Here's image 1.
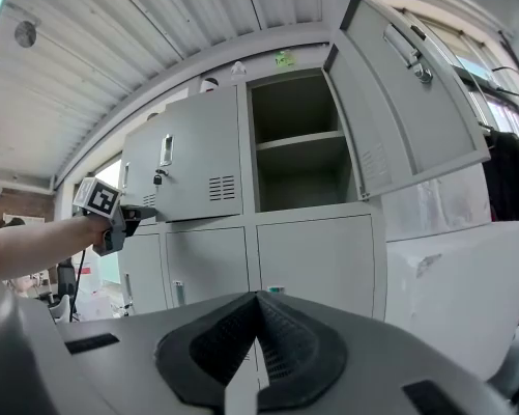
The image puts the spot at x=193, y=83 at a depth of 43.1 inches.
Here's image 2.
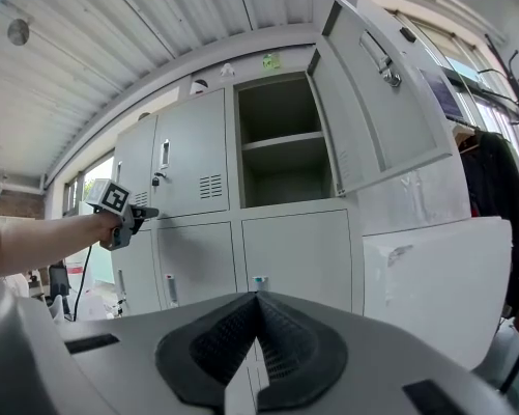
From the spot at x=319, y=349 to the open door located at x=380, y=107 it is 12.7 inches.
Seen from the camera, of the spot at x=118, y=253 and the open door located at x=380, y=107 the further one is the spot at x=118, y=253.
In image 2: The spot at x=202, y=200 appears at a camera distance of 16.7 inches.
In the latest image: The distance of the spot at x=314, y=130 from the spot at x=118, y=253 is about 39.1 inches.
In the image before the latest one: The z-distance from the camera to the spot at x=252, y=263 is 13.9 inches.
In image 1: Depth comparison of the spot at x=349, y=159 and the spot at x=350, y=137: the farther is the spot at x=349, y=159.
